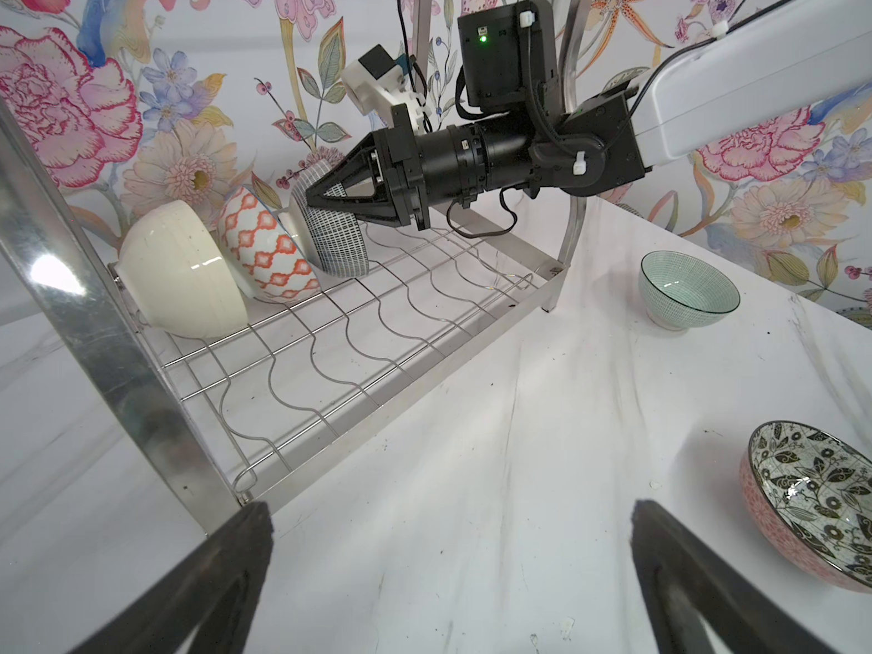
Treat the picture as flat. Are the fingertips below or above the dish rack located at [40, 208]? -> Below.
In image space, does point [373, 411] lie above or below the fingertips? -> Above.
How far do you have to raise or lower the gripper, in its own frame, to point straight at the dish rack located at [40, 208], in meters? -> Up 0.058 metres.
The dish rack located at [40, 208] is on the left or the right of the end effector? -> Left.
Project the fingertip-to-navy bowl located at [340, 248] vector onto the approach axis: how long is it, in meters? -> 0.286 metres.
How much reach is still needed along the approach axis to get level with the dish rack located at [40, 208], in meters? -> 0.076 metres.
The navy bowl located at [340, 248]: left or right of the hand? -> Left.
